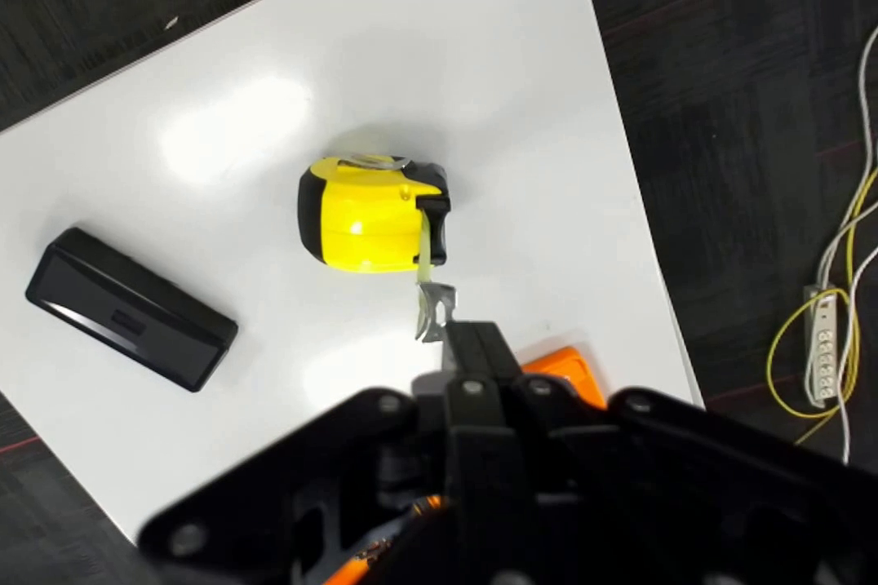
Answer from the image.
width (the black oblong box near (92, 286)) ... 0.05 m
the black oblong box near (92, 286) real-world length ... 0.12 m
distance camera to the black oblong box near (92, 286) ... 0.36 m
